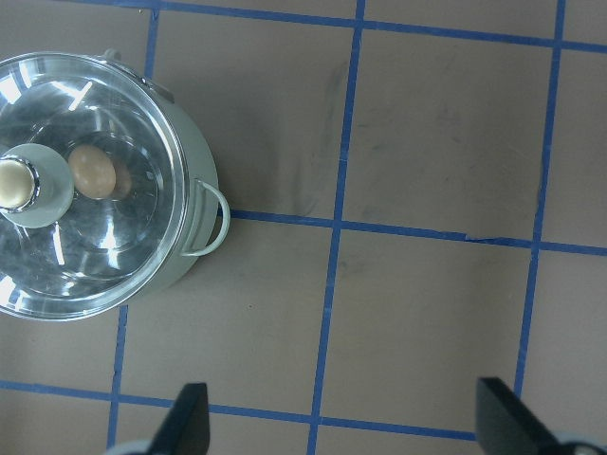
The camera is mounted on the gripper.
How far in front of the end effector tip, along its axis, is the egg at [91, 166]? Round it. Write numbers in words.
=> thirty centimetres
Could you tell me how far to the left or right the egg at [91, 166] is from the fingers? Round it. Write numbers in words.
=> left twenty-three centimetres
up or down, tool frame, gripper line to the egg at [91, 166], how far
Round it. Write numbers in words.
=> up nine centimetres
